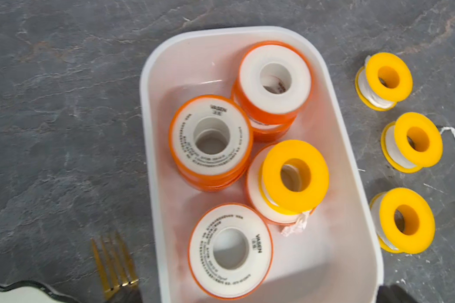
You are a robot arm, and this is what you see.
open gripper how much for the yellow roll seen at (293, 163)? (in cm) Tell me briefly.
Around 5.9 centimetres, I'd say.

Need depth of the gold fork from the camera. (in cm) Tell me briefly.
24.6 centimetres from the camera.

